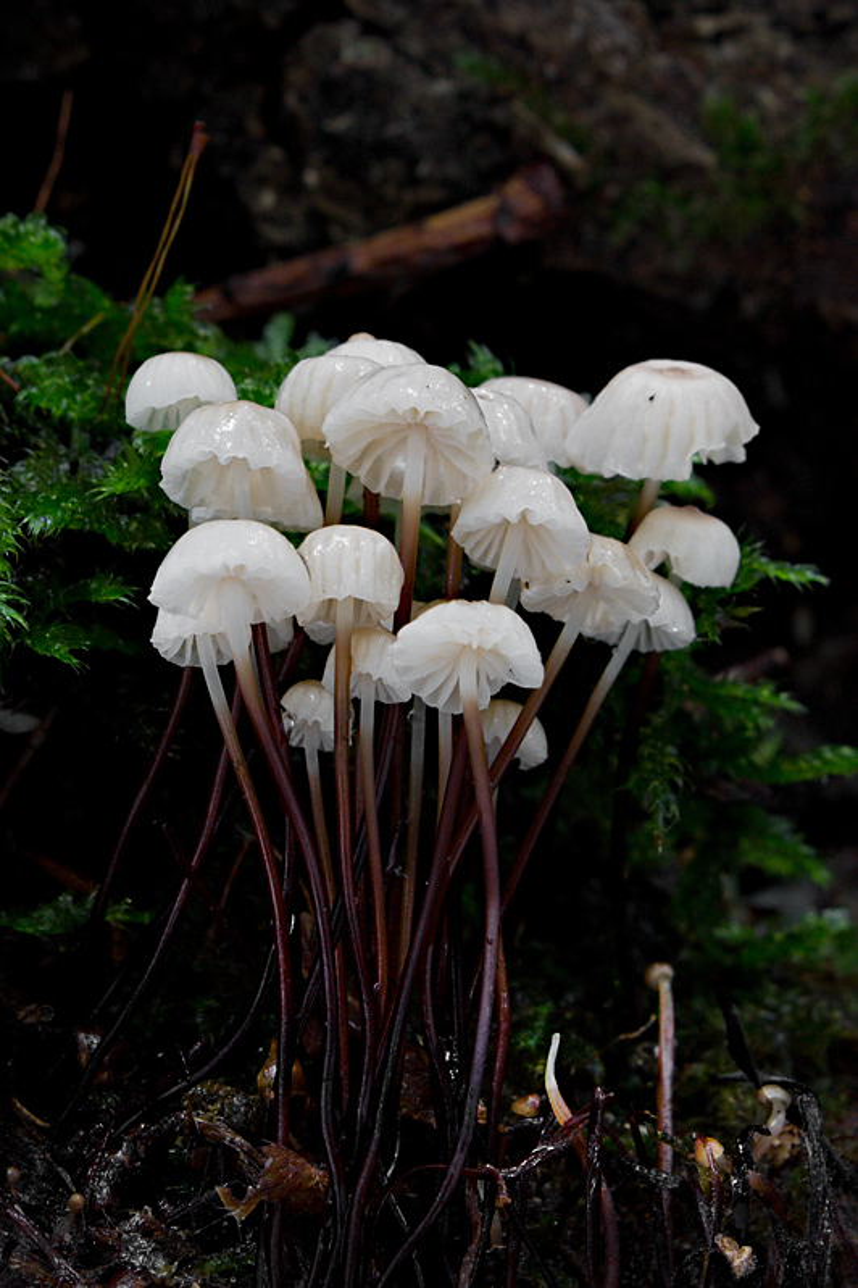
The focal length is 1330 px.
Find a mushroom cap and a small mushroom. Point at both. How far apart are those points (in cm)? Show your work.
Mushroom cap: at (662, 422), depth: about 11.5 cm
Small mushroom: at (241, 467), depth: about 10.8 cm
Offset across the image: about 3.6 cm
Depth offset = 11.5 - 10.8 = 0.7 cm
Distance = sqrt(offset across the image^2 + depth offset^2) = sqrt(3.6^2 + 0.7^2) = 3.7 cm
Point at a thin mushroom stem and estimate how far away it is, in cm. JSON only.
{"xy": [321, 919], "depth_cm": 10.3}
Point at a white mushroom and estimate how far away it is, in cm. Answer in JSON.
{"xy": [412, 444], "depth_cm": 10.9}
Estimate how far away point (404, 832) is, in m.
0.11
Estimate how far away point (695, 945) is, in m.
0.17
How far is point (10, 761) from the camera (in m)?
0.12
